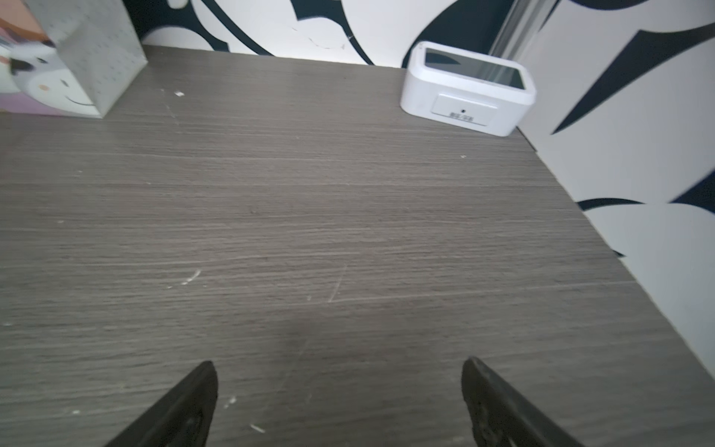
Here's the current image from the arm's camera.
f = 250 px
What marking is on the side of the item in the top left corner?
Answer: A cartoon smiling face
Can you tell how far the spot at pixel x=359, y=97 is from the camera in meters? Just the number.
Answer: 0.309
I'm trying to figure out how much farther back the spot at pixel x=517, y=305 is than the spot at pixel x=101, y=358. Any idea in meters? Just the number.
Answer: 0.046
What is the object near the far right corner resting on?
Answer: It is resting on the wood-grain tabletop.
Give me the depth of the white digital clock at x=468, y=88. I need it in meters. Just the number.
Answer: 0.265
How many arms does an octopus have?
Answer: An octopus has eight arms.
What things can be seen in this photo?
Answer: There is a wooden-looking table, a small white device with a dark screen, part of a box with a cartoon face, patterned walls or panels, and two dark gripper fingers.
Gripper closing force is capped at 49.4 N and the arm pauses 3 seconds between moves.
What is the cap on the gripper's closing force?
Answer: The gripper's closing force is capped at 49.4 N.
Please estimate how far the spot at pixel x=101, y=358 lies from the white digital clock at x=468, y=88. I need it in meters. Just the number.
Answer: 0.351
